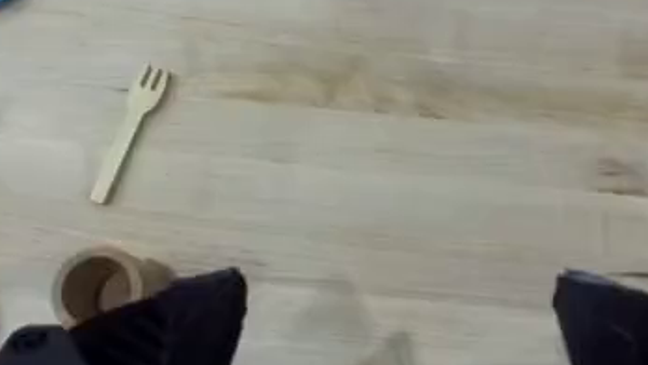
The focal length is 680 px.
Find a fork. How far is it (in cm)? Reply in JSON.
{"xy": [148, 90], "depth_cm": 51.4}
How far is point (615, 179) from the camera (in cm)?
49.6
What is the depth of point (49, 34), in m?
0.527
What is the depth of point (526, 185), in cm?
49.6
